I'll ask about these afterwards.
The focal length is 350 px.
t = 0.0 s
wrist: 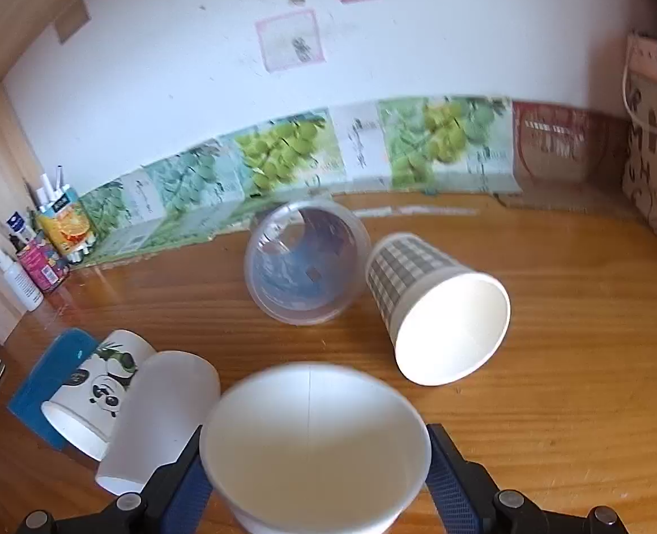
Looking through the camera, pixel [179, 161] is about 47.2cm away.
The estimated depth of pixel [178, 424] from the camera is 15.7cm.
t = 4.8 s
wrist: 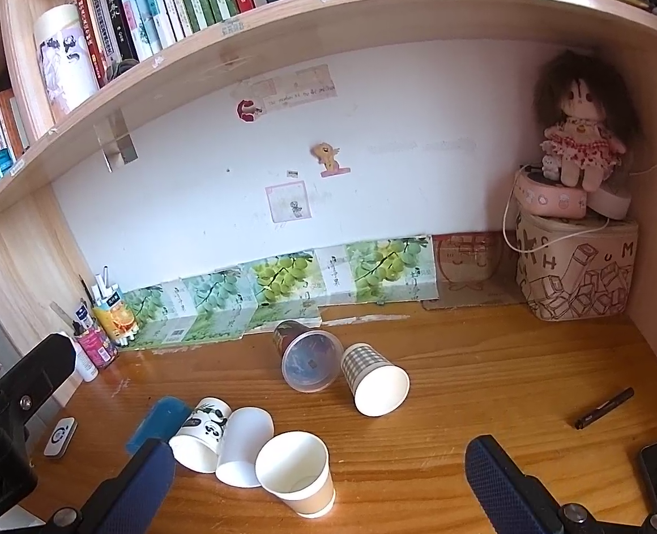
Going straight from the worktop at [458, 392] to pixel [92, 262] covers 83.7cm.
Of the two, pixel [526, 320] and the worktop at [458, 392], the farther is pixel [526, 320].
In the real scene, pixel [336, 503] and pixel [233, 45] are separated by 46.5cm, point to point.
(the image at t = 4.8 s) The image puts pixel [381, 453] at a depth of 35.4cm.
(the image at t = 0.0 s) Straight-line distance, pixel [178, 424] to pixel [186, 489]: 9.8cm.
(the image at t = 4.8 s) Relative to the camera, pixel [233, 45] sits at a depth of 26.4cm.
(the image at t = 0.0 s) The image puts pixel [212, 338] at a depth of 27.2cm.
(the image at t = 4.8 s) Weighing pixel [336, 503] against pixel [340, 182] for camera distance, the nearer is pixel [336, 503].
